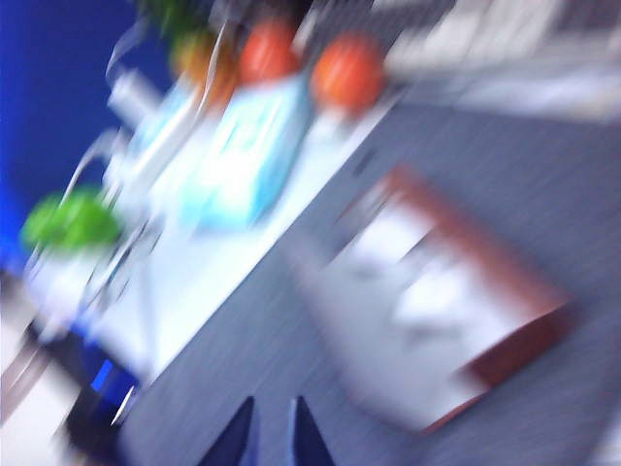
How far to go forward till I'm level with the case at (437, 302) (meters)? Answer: roughly 0.135 meters
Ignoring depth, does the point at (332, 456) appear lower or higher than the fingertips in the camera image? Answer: lower
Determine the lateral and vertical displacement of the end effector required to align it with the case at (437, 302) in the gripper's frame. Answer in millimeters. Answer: 76 millimeters right, 86 millimeters down
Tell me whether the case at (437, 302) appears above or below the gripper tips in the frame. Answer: above
